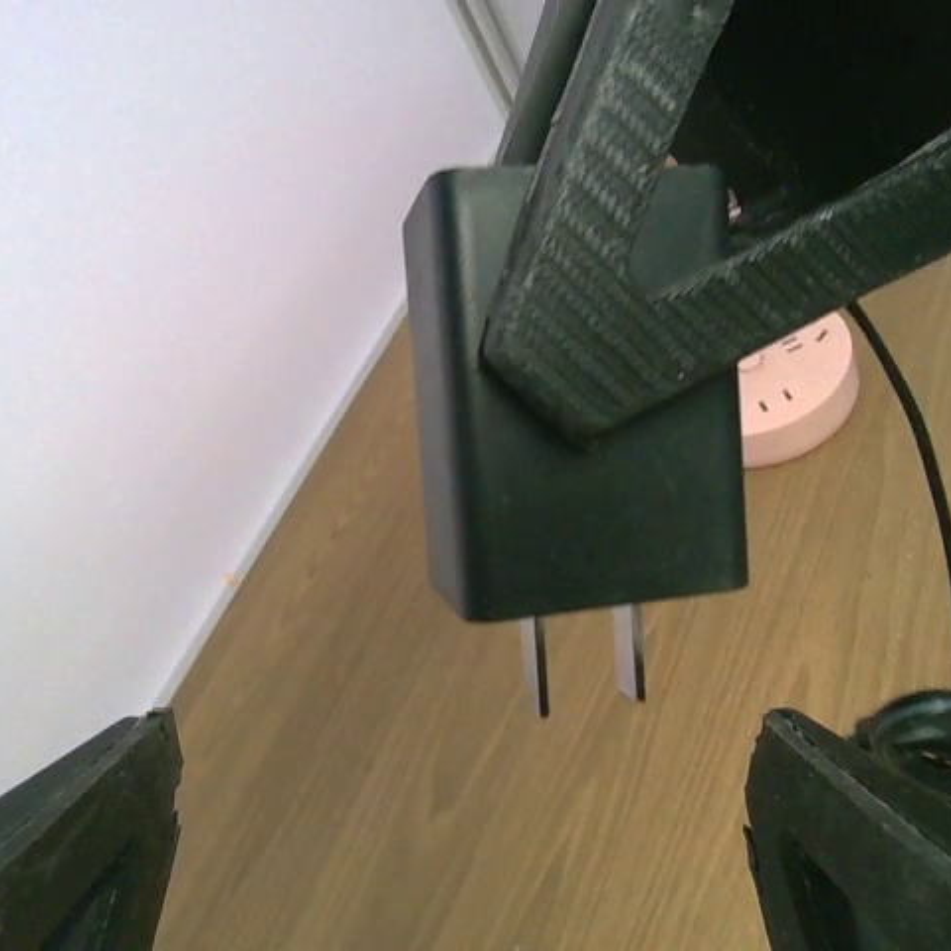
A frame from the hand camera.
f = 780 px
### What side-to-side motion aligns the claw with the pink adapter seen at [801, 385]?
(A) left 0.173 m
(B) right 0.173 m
(B) right 0.173 m

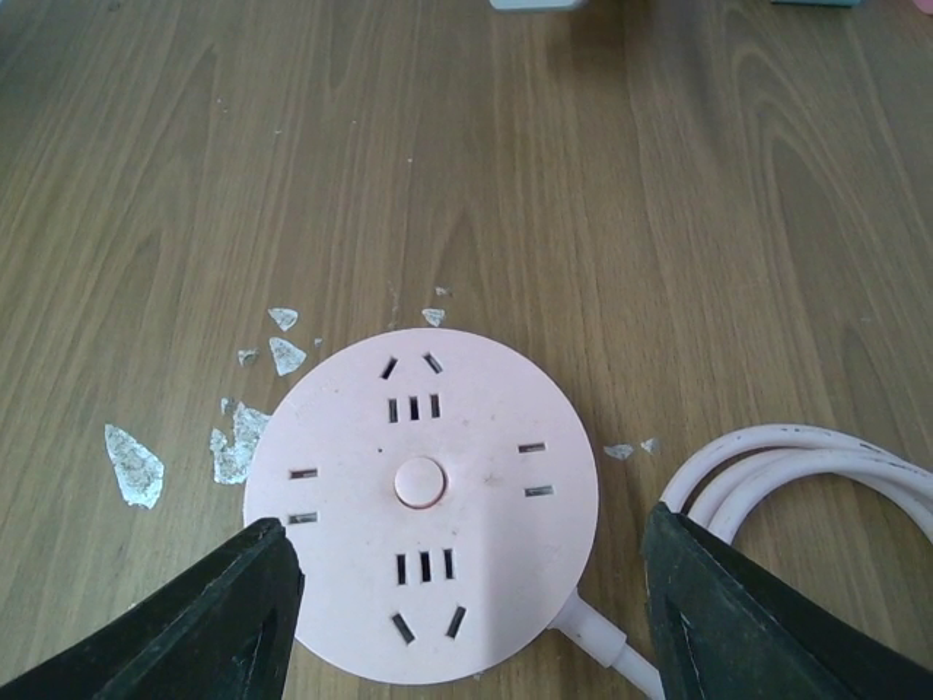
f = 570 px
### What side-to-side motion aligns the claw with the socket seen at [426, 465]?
left 0.012 m

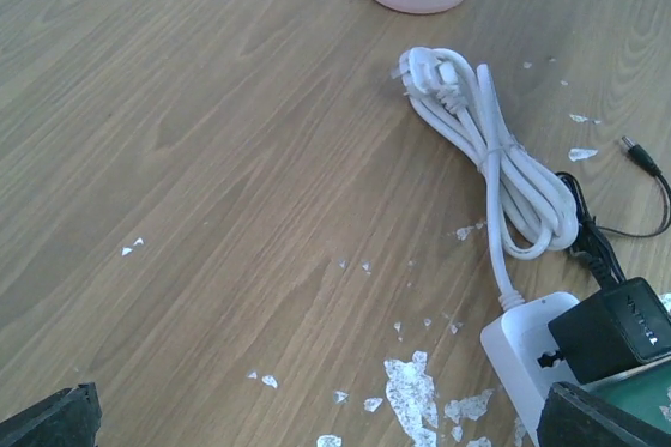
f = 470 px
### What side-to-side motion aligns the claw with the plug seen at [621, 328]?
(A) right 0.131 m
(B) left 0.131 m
(A) right 0.131 m

